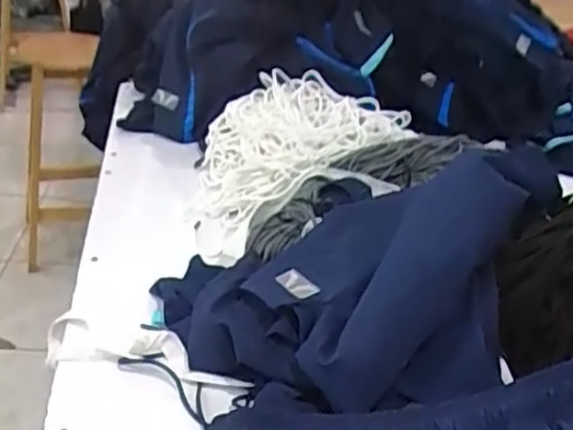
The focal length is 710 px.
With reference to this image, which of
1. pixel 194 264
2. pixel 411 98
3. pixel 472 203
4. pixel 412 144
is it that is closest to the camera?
pixel 472 203

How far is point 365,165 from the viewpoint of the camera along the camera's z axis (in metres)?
1.00

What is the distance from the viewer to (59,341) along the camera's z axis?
31.54 inches

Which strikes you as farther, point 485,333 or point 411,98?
point 411,98

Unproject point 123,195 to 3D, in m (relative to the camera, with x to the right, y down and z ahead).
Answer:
(-0.252, -0.030, 1.107)

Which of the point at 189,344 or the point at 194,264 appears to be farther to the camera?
the point at 194,264

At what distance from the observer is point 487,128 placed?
1.36m

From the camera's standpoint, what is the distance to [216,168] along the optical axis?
43.31 inches

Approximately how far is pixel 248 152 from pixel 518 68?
605 millimetres

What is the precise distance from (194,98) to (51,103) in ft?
5.75

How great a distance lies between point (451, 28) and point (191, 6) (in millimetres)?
467

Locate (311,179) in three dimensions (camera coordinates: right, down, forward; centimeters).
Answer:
(3.4, -4.9, 97.5)

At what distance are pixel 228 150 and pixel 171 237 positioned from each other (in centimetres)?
19.1

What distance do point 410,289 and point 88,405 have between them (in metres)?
0.34

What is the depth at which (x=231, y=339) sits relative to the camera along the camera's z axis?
0.69 m

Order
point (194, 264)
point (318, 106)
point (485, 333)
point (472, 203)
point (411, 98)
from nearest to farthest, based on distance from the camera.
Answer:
1. point (485, 333)
2. point (472, 203)
3. point (194, 264)
4. point (318, 106)
5. point (411, 98)

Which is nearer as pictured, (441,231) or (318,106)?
(441,231)

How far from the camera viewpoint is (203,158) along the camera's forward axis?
1.15 meters

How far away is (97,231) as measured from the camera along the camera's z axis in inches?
37.03

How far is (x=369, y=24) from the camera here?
1209 millimetres

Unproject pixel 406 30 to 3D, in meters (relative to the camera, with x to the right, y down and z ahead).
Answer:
(0.210, -0.322, 1.259)

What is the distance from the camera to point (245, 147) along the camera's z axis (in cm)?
103.9

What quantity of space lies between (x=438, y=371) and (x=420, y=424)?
155 mm
